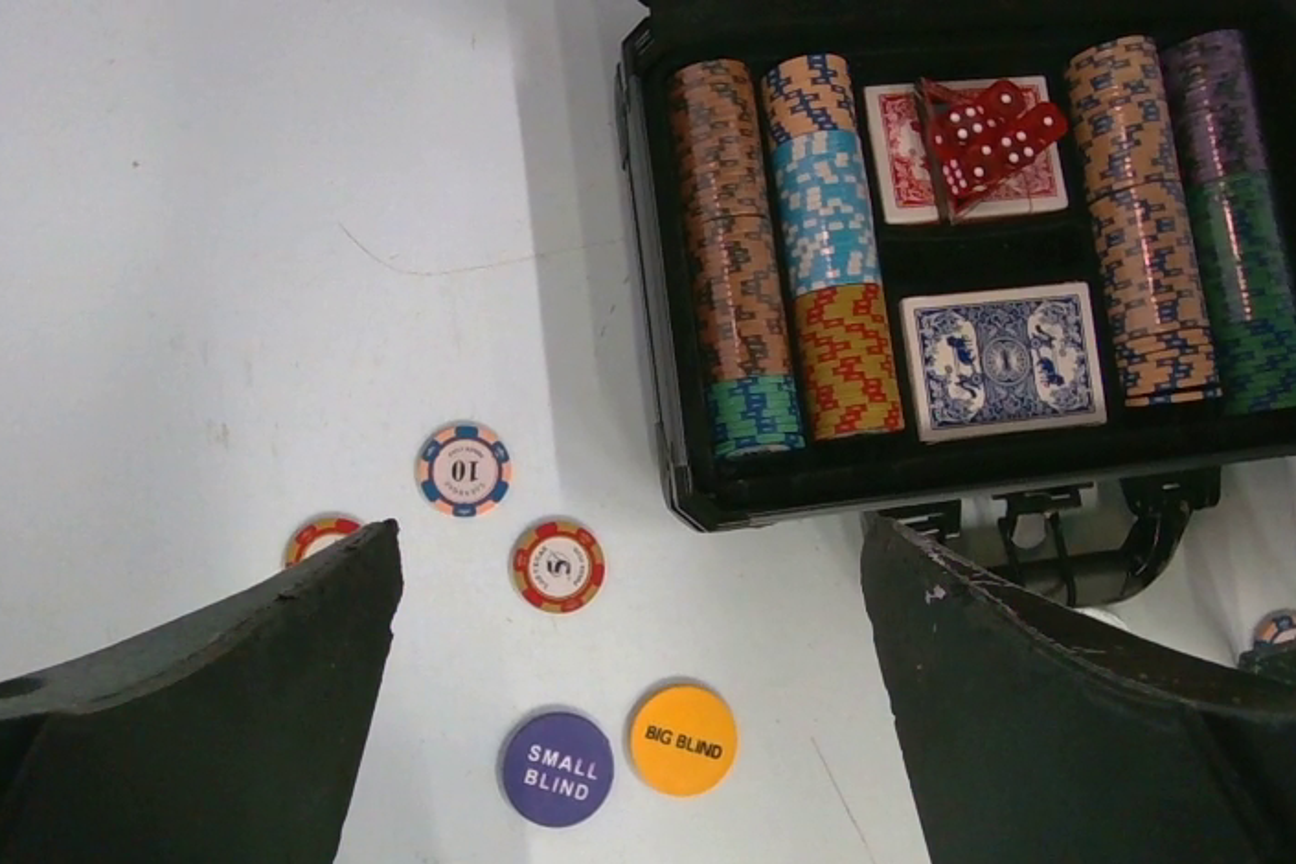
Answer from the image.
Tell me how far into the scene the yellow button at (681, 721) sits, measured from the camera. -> 13.6 inches.
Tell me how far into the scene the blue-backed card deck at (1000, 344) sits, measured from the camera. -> 13.9 inches.
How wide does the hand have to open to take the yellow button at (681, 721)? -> 1.9 inches.
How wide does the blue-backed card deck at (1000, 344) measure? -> 2.5 inches.
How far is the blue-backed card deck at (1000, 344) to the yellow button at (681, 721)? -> 8.6 inches.
